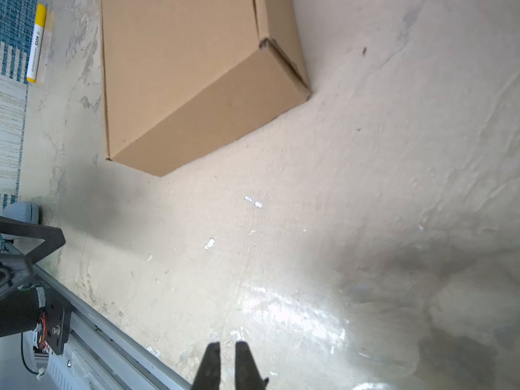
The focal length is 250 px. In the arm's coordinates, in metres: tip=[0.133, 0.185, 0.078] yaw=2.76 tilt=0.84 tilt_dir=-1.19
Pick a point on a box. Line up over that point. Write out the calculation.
Box: pixel (204, 69)
Where the gripper would land: (300, 318)
Error right in the picture ≈ -0.029 m
Error up in the picture ≈ 0.132 m
Picture right, in the arm's axes = (cos(yaw), sin(yaw)) = (cos(2.76), sin(2.76)) = (-0.928, 0.372)
Picture up, in the arm's axes = (-sin(yaw), cos(yaw)) = (-0.372, -0.928)
Move = error right · picture right + error up · picture up = -0.029 · (-0.928, 0.372) + 0.132 · (-0.372, -0.928) = (-0.022, -0.133) m
New position = tip + move = (0.133, 0.185) + (-0.022, -0.133) = (0.111, 0.052) m
Distance to move = √((-0.022)² + (-0.133)²) = 0.135 m
Lined up already (within 0.02 m)? 0.135 ≥ 0.02, so no
